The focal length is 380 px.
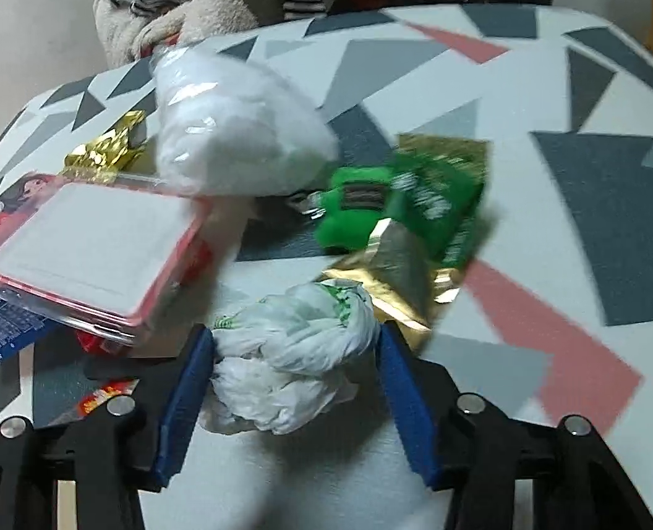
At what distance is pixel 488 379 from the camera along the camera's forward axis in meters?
0.145

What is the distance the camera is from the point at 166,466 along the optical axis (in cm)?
6.3

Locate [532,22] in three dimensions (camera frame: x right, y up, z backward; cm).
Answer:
(23.7, 26.1, -31.3)

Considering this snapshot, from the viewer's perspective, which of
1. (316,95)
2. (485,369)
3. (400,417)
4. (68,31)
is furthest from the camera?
(68,31)

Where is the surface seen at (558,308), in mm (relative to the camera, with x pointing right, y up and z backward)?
(108, -22, -153)

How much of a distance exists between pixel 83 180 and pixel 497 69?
12.94 inches

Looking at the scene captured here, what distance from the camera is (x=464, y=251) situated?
0.175 metres

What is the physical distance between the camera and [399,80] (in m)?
0.278

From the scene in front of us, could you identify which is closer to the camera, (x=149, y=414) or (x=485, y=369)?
(x=149, y=414)

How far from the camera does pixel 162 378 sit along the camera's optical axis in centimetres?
8.5

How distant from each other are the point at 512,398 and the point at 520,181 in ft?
0.408

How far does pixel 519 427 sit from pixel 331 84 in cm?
29.1

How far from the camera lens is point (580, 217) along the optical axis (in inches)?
6.91

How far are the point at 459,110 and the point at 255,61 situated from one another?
227mm

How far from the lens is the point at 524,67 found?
0.264 metres

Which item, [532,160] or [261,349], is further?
[532,160]

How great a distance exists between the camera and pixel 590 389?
0.424 ft

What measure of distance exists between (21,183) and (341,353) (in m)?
0.244

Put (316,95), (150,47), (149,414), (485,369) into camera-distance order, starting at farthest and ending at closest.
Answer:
(150,47)
(316,95)
(485,369)
(149,414)

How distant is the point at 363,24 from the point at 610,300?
367mm

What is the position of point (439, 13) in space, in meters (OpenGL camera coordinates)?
(0.135, 0.281, -0.351)

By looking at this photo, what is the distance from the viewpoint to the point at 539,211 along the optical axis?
184mm

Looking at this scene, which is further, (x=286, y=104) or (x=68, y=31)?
(x=68, y=31)
